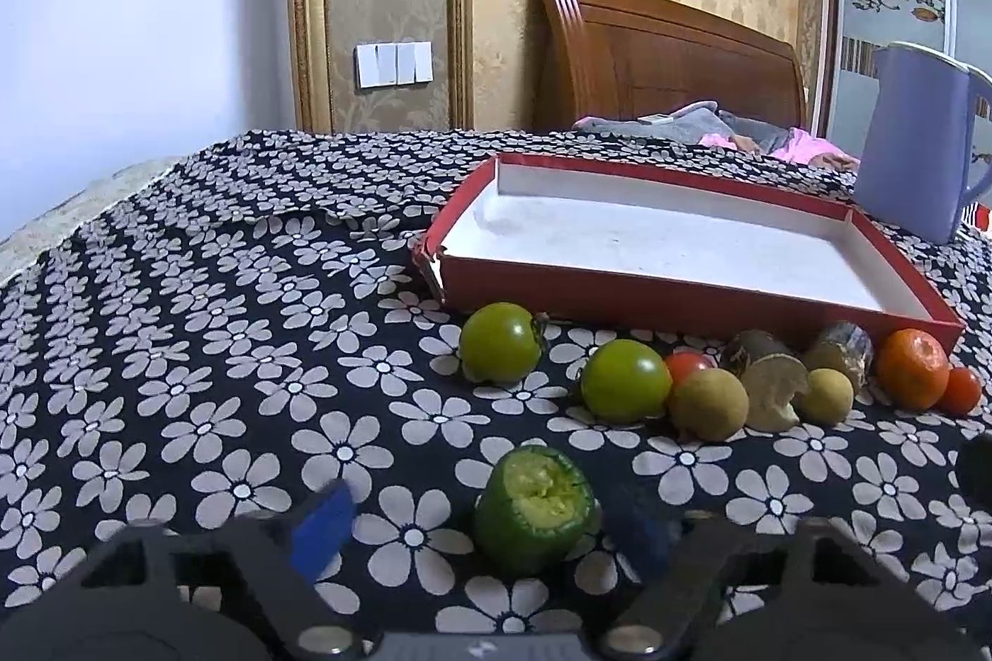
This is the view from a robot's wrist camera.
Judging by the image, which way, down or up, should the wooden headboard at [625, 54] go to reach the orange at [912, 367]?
down
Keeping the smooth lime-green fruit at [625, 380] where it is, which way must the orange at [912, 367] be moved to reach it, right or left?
left
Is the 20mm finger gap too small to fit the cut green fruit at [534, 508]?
Yes
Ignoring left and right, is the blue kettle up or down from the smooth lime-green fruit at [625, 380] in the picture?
up
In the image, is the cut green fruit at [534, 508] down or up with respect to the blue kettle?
down
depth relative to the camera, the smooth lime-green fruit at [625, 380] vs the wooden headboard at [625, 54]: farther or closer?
closer
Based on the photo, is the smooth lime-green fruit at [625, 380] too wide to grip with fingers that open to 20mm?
Yes
